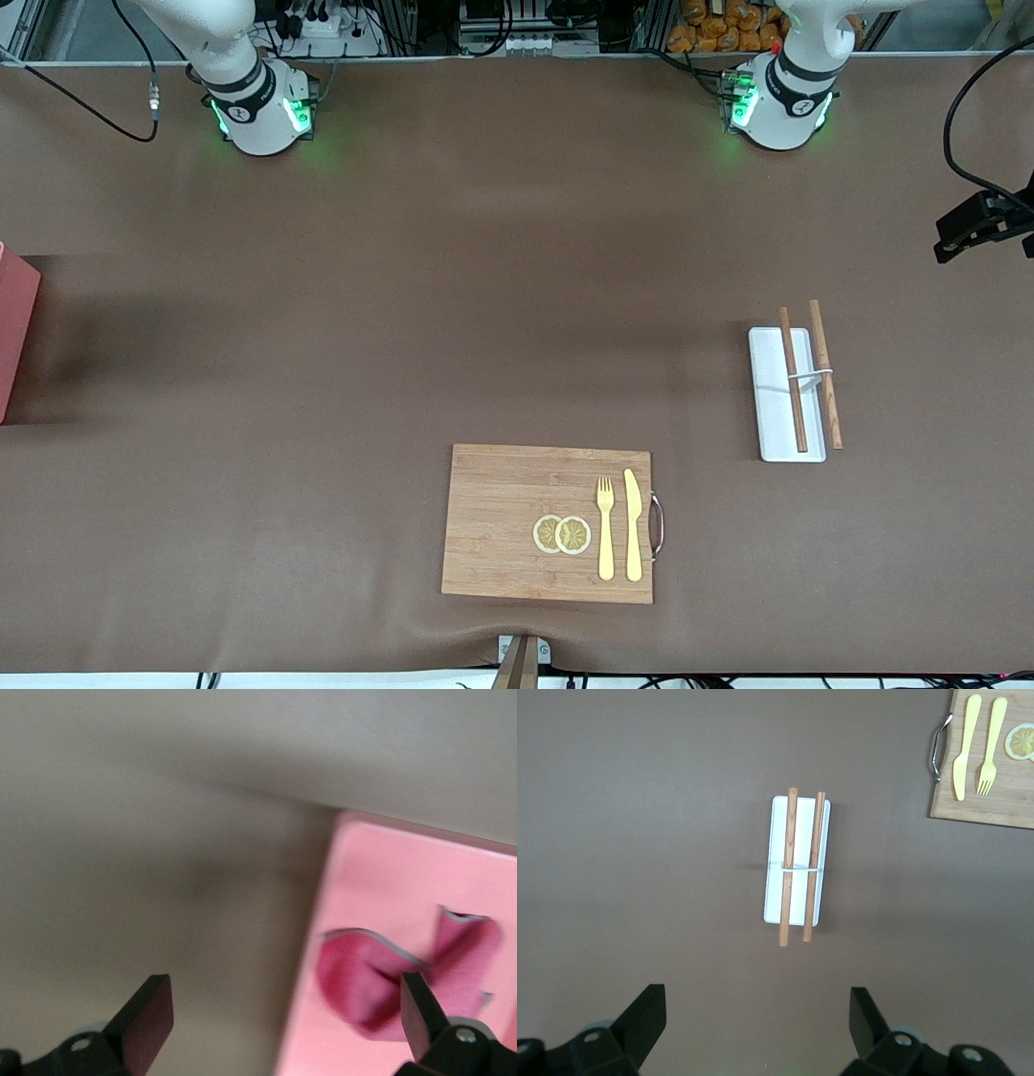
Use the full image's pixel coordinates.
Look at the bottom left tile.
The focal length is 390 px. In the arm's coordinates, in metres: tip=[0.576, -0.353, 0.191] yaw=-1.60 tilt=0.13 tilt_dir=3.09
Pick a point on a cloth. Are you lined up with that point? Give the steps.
Cloth: pixel (377, 981)
Where the gripper would land: (300, 850)
Gap right in the picture ≈ 0.067 m
Gap up in the picture ≈ -0.111 m
Picture right, in the arm's axes = (cos(yaw), sin(yaw)) = (cos(-1.60), sin(-1.60)) = (-0.029, -1.000)
Picture up, in the arm's axes = (-sin(yaw), cos(yaw)) = (1.000, -0.029)
Move = gap right × picture right + gap up × picture up = 0.067 × (-0.029, -1.000) + (-0.111) × (1.000, -0.029) = (-0.113, -0.064) m
Target = tip + move = (0.576, -0.353) + (-0.113, -0.064) = (0.463, -0.417) m
Length of the move = √((-0.113)² + (-0.064)²) = 0.130 m
Lined up (within 0.02 m)? 0.130 ≥ 0.02, so no
